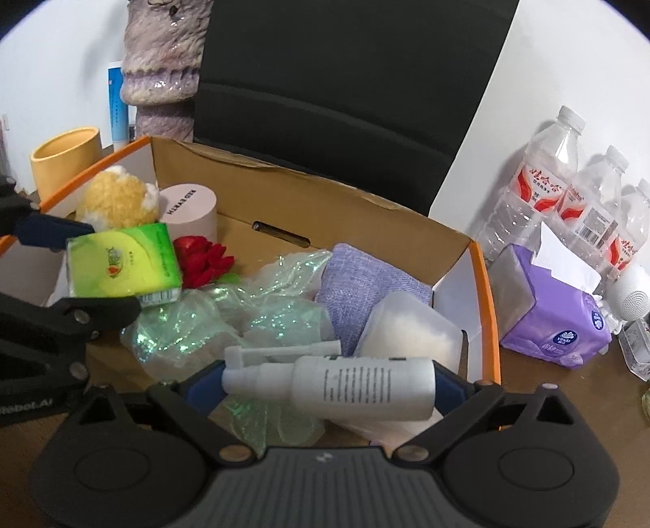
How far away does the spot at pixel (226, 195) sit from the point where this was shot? 10.5 in
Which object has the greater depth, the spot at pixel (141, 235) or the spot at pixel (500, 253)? the spot at pixel (500, 253)
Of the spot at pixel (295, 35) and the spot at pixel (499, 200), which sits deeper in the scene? the spot at pixel (499, 200)
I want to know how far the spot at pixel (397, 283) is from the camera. 9.8 in
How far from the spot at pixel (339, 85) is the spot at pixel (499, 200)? 8.6 in
